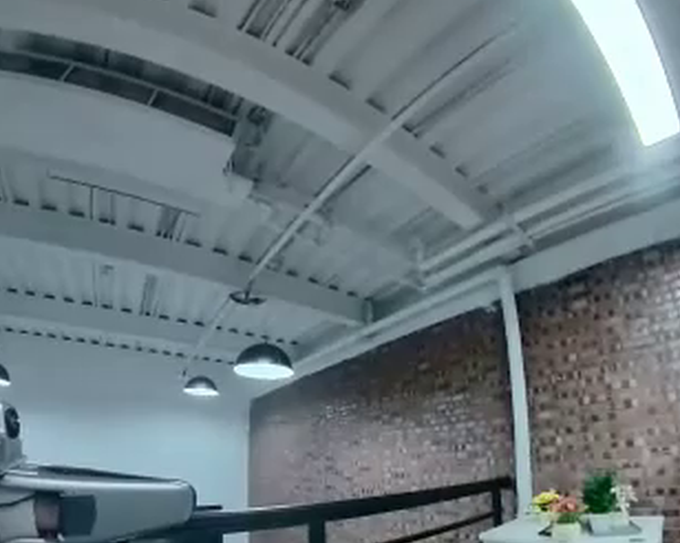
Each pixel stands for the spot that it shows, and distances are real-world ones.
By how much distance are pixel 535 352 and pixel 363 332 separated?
6.162 ft

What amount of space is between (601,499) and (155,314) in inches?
196.85

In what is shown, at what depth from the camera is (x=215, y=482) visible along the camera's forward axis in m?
5.121

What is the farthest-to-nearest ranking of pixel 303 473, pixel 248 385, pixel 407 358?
1. pixel 248 385
2. pixel 303 473
3. pixel 407 358

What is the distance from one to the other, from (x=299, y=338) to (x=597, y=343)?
416.9 centimetres

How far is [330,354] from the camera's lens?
4.388 meters

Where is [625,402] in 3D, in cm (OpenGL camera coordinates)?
(173.2, -66.4, -147.2)

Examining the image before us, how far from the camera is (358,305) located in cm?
389.1

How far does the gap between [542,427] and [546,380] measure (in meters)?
0.333

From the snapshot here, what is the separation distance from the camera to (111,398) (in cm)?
491.1

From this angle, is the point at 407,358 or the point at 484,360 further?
the point at 407,358

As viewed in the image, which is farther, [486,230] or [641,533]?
[486,230]

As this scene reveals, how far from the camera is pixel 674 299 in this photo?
1478 millimetres

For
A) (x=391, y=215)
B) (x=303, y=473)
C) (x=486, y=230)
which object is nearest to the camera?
(x=486, y=230)

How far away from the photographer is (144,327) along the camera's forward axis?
4.240 metres

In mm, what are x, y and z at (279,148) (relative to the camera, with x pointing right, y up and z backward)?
(-387, 789, -2236)

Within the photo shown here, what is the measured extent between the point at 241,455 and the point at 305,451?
2.270m

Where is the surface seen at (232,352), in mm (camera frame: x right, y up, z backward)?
(-1647, -1147, -4933)

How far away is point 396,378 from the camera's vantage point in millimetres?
3216

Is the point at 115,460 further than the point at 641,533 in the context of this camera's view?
Yes

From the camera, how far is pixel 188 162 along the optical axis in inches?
73.48

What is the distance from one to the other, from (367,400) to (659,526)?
116.10 inches

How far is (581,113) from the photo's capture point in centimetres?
176.1
